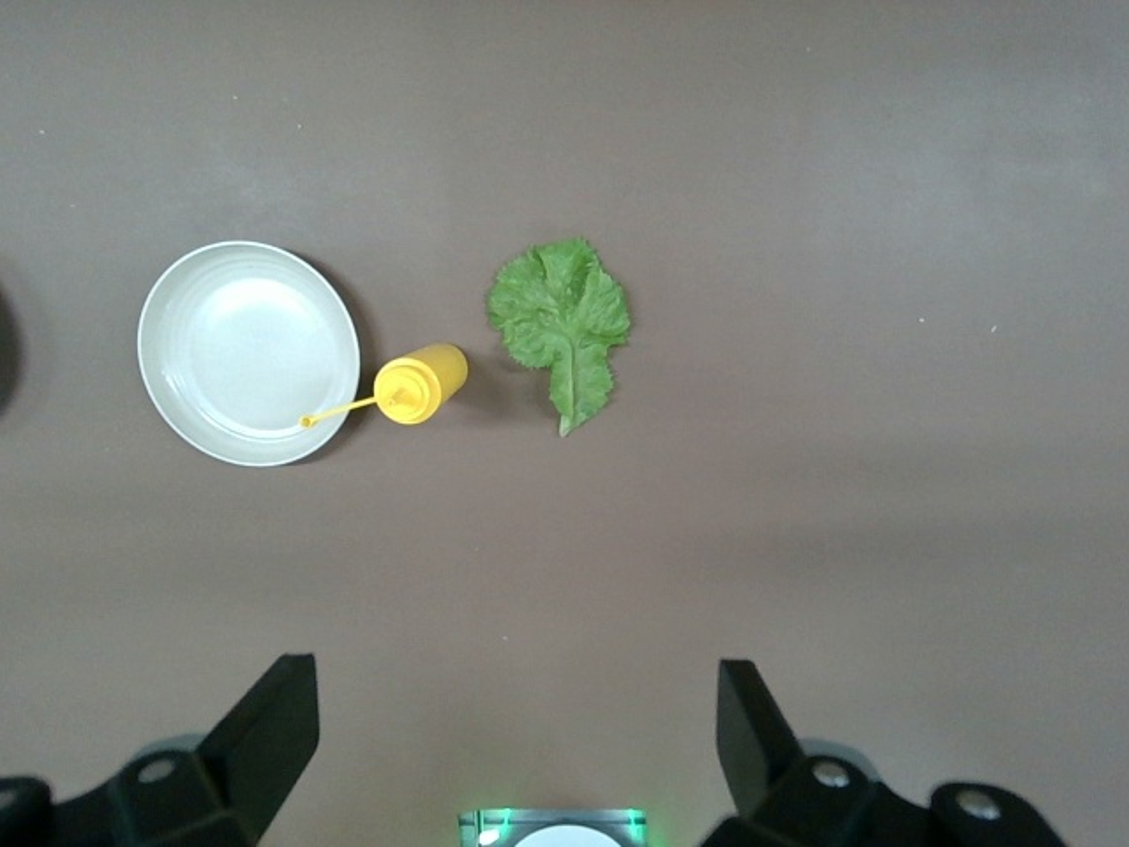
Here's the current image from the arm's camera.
Quick check: width of the beige-white plate at column 247, row 353?
Answer:
I'd estimate 7.6 inches.
How far is the beige-white plate at column 247, row 353 from where the picture was taken?
Answer:
Looks like 24.3 inches.
Please identify which of the crinkly green lettuce leaf at column 563, row 327 and the yellow squeeze bottle at column 422, row 383 is nearest the camera.
Answer:
The yellow squeeze bottle is nearer.
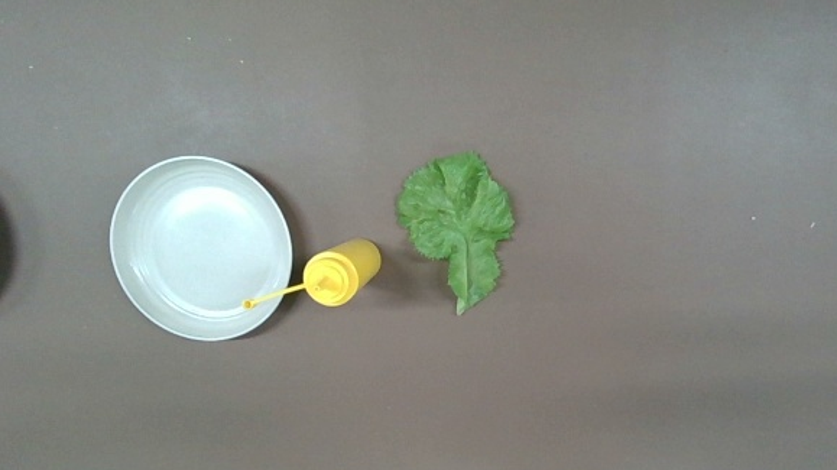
How far is the beige-white plate at column 200, row 246 from where the picture was taken?
Answer:
Looks like 24.3 inches.
Please identify which of the yellow squeeze bottle at column 340, row 271 and the green lettuce leaf at column 461, row 221 is nearest the camera.
Answer:
The yellow squeeze bottle is nearer.
